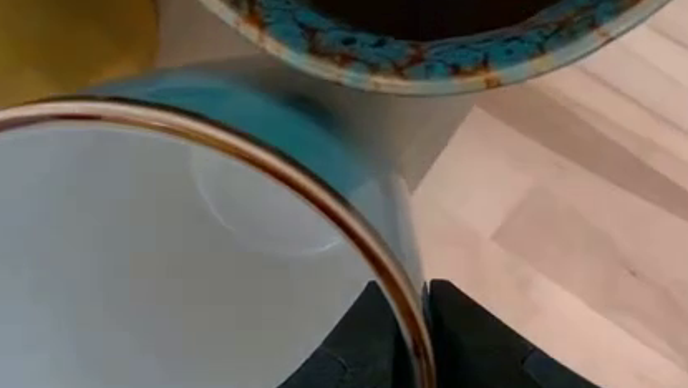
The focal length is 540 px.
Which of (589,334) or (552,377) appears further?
(589,334)

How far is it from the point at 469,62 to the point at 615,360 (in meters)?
0.34

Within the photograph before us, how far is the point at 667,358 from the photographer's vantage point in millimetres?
335

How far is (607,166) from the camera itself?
12.46 inches

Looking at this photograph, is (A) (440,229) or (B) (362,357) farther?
(A) (440,229)

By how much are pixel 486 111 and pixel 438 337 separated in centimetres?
25.9

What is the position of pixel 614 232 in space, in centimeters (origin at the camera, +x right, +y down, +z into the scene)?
(16.7, 2.4, 32.5)

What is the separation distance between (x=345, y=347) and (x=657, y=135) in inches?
11.75

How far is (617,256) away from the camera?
0.33m

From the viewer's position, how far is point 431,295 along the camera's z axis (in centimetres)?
9.7

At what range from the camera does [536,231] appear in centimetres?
33.6

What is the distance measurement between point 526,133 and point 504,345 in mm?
270

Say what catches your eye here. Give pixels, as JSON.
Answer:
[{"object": "empty white-lined mug", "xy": [130, 297]}]

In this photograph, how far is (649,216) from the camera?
317mm

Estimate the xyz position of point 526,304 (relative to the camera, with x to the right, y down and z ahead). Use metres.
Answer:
(0.120, 0.073, 0.349)

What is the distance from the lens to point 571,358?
1.150 ft

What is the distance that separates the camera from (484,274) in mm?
351

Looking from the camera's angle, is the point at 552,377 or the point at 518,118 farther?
the point at 518,118
